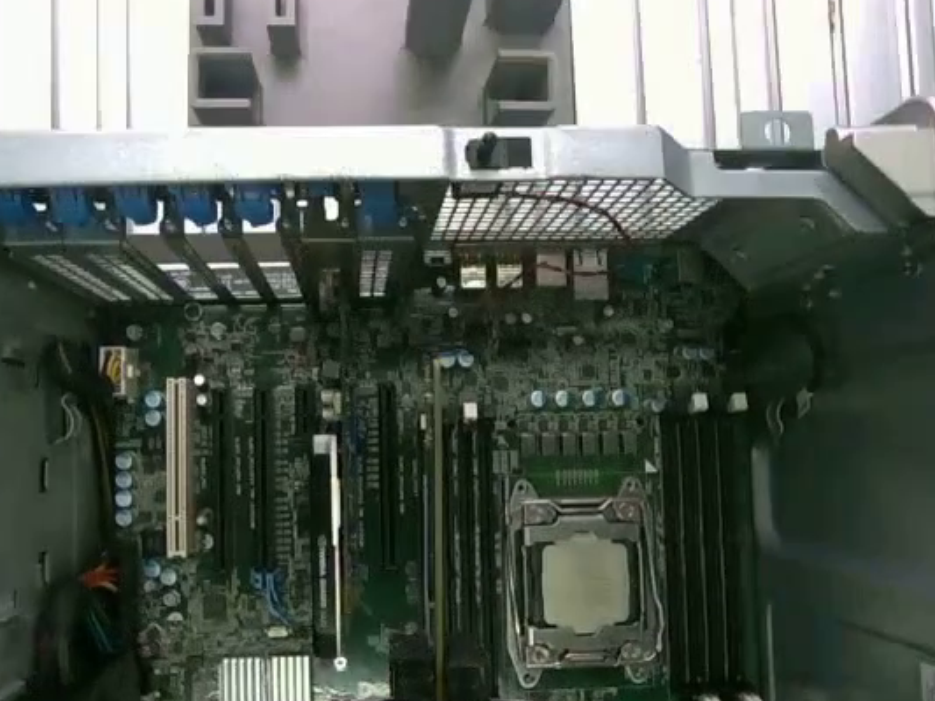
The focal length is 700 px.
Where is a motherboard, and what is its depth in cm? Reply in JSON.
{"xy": [476, 477], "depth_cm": 34.8}
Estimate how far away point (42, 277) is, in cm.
28.3
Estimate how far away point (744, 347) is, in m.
0.357
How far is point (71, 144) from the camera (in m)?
0.201
